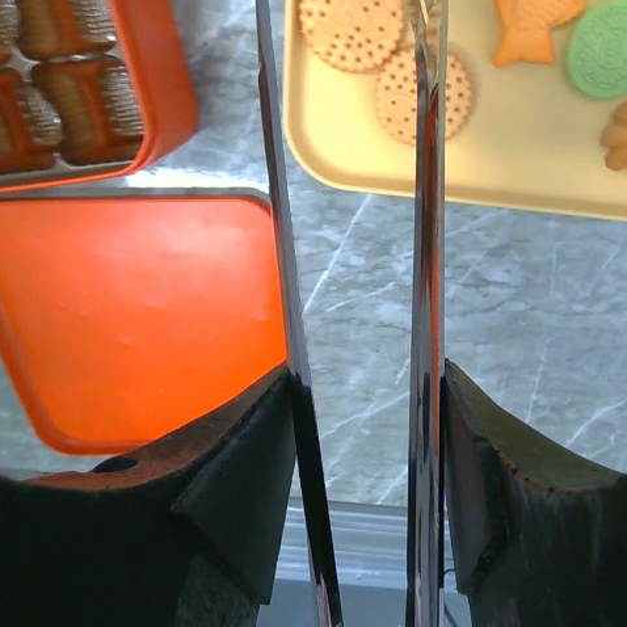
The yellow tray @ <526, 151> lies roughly 182 mm from the fingertips.
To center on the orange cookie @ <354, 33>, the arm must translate left.
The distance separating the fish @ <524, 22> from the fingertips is 186 mm.
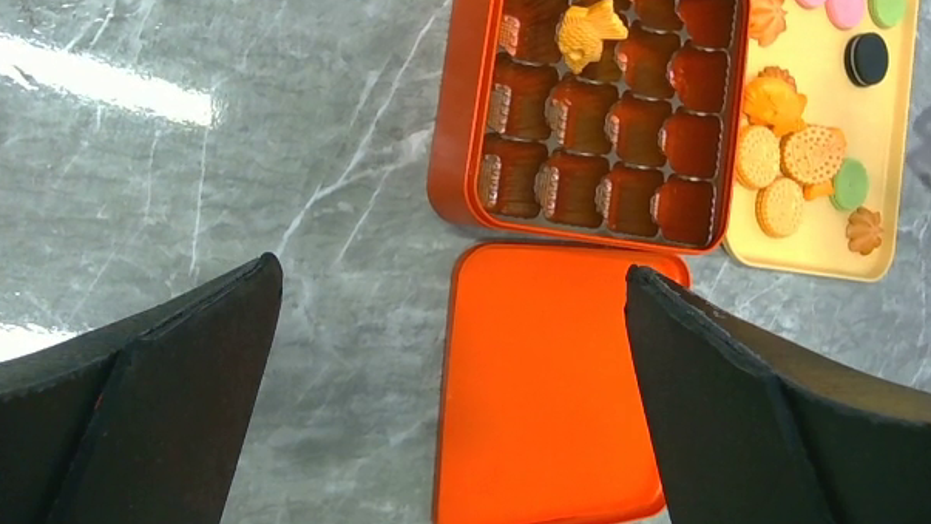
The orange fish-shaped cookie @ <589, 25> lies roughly 241 mm from the fingertips.
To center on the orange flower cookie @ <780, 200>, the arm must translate right.
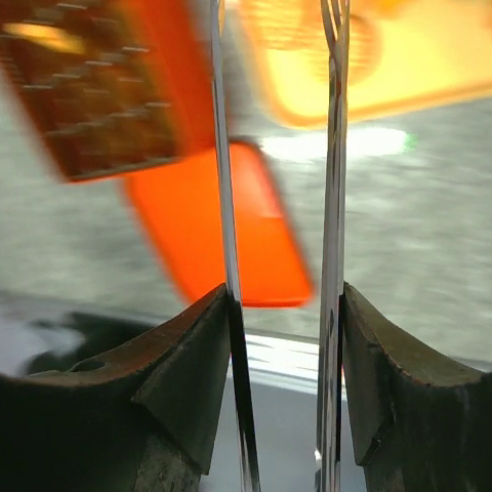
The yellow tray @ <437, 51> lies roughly 211 mm from the fingertips.
